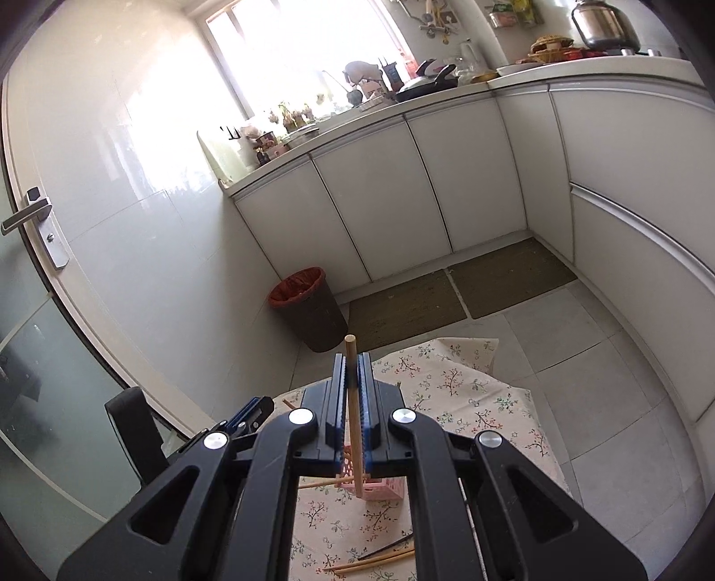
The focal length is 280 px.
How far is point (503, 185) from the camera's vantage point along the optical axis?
98.3cm

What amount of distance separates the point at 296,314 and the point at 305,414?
99.2cm

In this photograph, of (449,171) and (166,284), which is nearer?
(166,284)

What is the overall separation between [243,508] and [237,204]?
1233 mm

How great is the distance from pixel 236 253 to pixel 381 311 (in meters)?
0.665

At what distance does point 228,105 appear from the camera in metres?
1.226

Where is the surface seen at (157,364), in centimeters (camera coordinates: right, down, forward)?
(-48.4, 17.0, 54.1)

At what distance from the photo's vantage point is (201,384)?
0.665m

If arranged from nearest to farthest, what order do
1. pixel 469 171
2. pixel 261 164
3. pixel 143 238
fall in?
pixel 143 238, pixel 469 171, pixel 261 164

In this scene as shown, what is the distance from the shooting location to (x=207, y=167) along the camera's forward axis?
3.124 ft

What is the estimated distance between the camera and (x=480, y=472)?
2.31 inches

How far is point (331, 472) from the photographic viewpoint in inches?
2.63

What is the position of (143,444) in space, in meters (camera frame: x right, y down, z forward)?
(-0.130, 0.092, 0.114)

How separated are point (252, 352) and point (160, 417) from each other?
0.528 metres

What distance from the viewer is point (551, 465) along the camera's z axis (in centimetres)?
27.4

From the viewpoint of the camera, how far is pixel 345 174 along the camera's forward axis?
3.324 ft

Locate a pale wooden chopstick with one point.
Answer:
[352,384]
